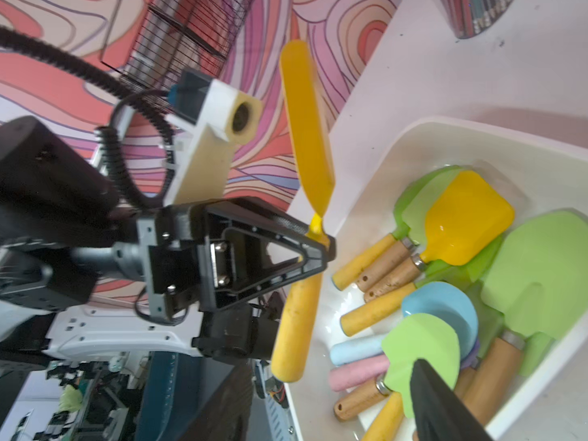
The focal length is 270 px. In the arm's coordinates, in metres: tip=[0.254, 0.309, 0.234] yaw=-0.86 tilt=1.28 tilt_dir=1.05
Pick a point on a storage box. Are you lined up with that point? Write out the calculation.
Storage box: pixel (585, 158)
Where the gripper would land if lowered vertically: (499, 409)
Error right in the image ≈ 0.105 m
Error up in the image ≈ 0.125 m
Image right, in the arm's axes = (cos(yaw), sin(yaw)) = (cos(-0.86), sin(-0.86)) = (0.652, -0.758)
Image up, in the arm's axes = (-sin(yaw), cos(yaw)) = (0.758, 0.652)
Move = error right * image right + error up * image up = 0.105 * (0.652, -0.758) + 0.125 * (0.758, 0.652) = (0.163, 0.002) m
New position = tip + move = (0.254, 0.309) + (0.163, 0.002) = (0.417, 0.311) m
Distance to move = sqrt(0.163^2 + 0.002^2) = 0.163 m
Lined up (within 0.02 m)? 0.163 >= 0.02, so no
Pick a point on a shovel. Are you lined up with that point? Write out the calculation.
Shovel: pixel (305, 124)
Where the gripper would land if lowered vertically: (499, 409)
Error right in the image ≈ 0.002 m
Error up in the image ≈ 0.113 m
Image right, in the arm's axes = (cos(yaw), sin(yaw)) = (cos(-0.86), sin(-0.86)) = (0.652, -0.758)
Image up, in the arm's axes = (-sin(yaw), cos(yaw)) = (0.758, 0.652)
Move = error right * image right + error up * image up = 0.002 * (0.652, -0.758) + 0.113 * (0.758, 0.652) = (0.087, 0.072) m
New position = tip + move = (0.254, 0.309) + (0.087, 0.072) = (0.341, 0.381) m
Distance to move = sqrt(0.087^2 + 0.072^2) = 0.113 m
Lined up (within 0.02 m)? 0.113 >= 0.02, so no
